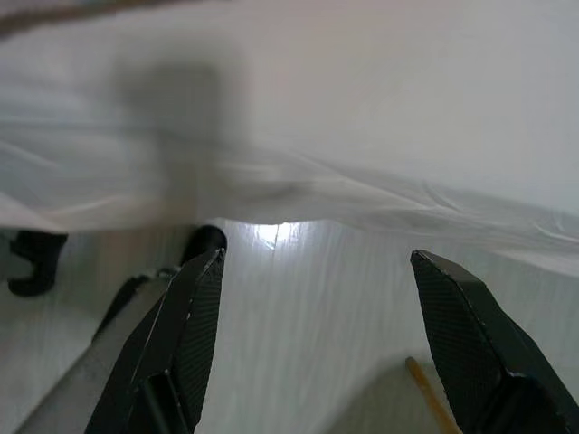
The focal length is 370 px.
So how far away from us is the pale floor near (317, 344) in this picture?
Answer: 73.5 cm
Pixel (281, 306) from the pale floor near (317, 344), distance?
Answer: 11.0 cm
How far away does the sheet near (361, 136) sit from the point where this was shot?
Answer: 22.2 cm
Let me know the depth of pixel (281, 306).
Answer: 71.4 cm
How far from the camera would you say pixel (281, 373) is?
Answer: 73.2 cm
